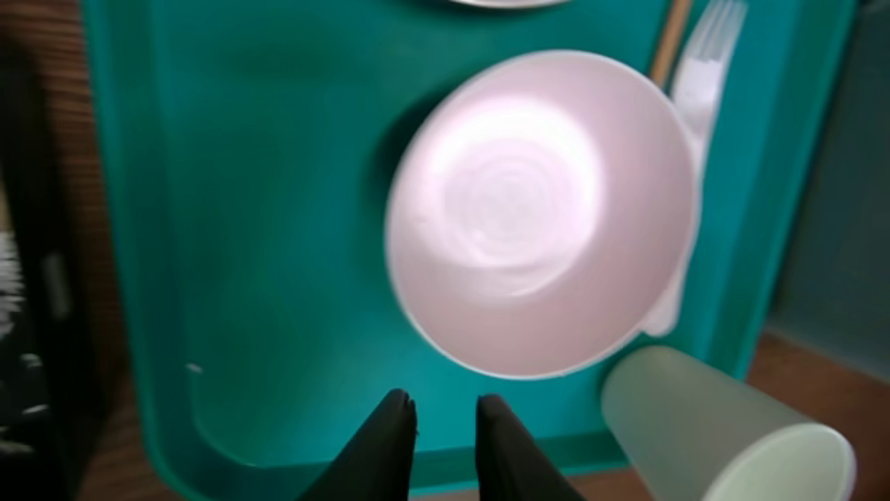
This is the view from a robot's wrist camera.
Considering the white bowl seen at (543,213) and the fork seen at (702,67), the object closer to the gripper's fingertips is the white bowl.
Carrying the cup seen at (718,446) to the white bowl seen at (543,213) means a horizontal move to the left in the frame.
The gripper backs away from the teal tray seen at (267,96) by moving to the right.
Vertical direction in the photo, the cup seen at (718,446) to the white bowl seen at (543,213): up.
In image terms, the vertical direction the cup seen at (718,446) must move to reach the teal tray seen at (267,96) is up.
